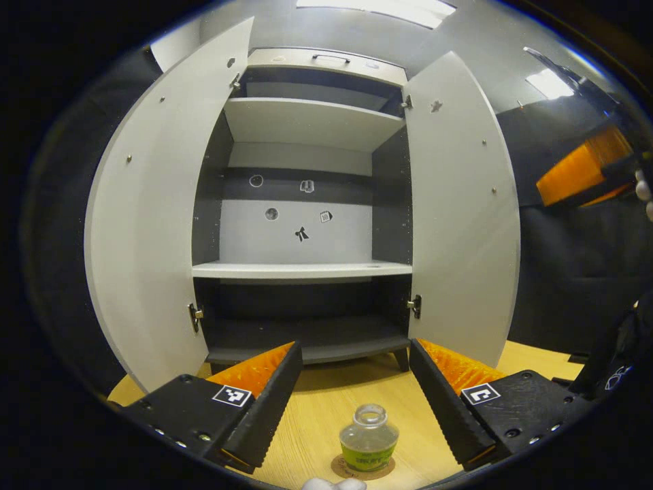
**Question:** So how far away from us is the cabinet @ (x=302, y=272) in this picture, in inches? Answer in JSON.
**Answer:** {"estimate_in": 14.3}

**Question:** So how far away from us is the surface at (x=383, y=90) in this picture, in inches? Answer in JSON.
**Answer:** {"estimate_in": 18.5}

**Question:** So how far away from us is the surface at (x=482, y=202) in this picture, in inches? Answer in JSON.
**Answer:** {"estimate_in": 10.0}

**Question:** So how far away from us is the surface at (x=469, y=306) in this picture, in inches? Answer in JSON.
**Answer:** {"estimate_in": 10.8}

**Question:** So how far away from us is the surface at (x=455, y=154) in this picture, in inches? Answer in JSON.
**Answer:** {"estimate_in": 11.8}

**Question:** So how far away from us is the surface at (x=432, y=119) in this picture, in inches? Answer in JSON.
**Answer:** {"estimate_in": 13.6}

